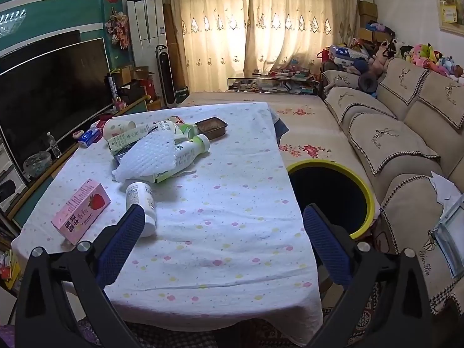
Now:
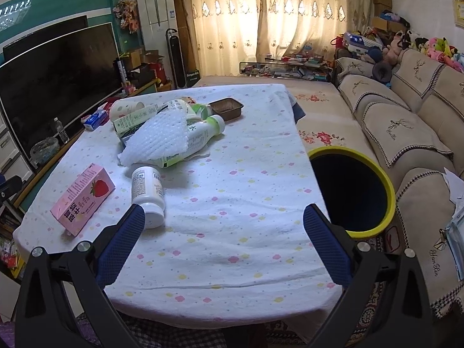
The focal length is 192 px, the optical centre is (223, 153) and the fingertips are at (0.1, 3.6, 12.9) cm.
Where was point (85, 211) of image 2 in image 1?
[83, 222]
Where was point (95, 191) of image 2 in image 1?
[92, 204]
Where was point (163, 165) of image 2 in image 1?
[154, 181]
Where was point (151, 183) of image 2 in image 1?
[143, 197]
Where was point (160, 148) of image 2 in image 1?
[151, 165]
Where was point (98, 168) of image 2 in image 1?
[95, 183]
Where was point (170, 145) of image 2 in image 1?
[160, 163]
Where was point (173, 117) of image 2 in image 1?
[162, 137]
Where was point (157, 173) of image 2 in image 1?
[149, 188]
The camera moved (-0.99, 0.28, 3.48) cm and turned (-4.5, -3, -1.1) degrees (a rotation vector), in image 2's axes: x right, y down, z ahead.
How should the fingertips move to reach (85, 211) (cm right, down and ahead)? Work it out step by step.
Match in image 1: (83, 222)
Lens distortion: too large to triangulate
Depth ≈ 23.9 cm
Right of the camera ≈ -22.1 cm
Down from the camera ≈ 9.4 cm
Offset = (right, down, depth) - fingertips = (-22.1, 9.4, 23.9) - (0.1, 3.6, 12.9) = (-22.2, 5.8, 11.0) cm
Between the fingers? no
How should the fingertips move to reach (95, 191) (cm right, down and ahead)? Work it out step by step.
Match in image 1: (92, 204)
Lens distortion: too large to triangulate
Depth ≈ 25.7 cm
Right of the camera ≈ -20.9 cm
Down from the camera ≈ 6.2 cm
Offset = (right, down, depth) - fingertips = (-20.9, 6.2, 25.7) - (0.1, 3.6, 12.9) = (-21.0, 2.6, 12.8) cm
Between the fingers? no
